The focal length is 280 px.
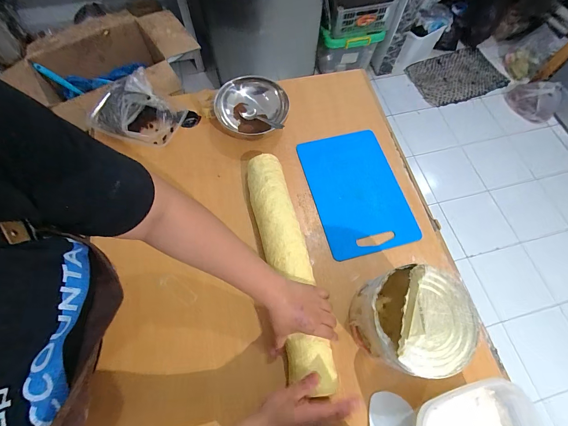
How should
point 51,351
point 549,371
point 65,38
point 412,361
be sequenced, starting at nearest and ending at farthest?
point 51,351 < point 412,361 < point 65,38 < point 549,371

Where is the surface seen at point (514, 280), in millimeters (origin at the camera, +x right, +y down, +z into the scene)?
(1053, 307, 1266)

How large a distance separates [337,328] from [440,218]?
112.5cm

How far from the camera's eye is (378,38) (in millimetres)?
1488

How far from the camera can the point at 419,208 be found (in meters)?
0.606

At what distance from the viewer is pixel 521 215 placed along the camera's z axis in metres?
1.378

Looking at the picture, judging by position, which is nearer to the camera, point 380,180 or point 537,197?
point 380,180

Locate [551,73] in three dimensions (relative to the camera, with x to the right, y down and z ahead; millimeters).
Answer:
(1500, -785, 1554)

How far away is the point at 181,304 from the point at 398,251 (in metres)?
0.442

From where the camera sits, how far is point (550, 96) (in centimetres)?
149.7

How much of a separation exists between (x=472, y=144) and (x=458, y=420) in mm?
1560

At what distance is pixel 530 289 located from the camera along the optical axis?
4.098 ft

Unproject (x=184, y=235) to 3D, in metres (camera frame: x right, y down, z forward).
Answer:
(-0.131, 0.029, 0.366)

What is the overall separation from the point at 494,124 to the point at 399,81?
0.592 meters

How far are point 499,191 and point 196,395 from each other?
1.642 meters

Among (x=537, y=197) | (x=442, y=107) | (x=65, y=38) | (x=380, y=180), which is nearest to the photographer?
(x=380, y=180)

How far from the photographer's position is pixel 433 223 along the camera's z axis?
0.600m

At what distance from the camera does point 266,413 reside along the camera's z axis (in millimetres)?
386

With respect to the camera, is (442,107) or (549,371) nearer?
(549,371)

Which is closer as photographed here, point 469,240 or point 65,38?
point 65,38

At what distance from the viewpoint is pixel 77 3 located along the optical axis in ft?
4.114

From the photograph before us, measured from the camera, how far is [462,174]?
1460mm

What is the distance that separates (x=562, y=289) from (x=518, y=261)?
0.201 m
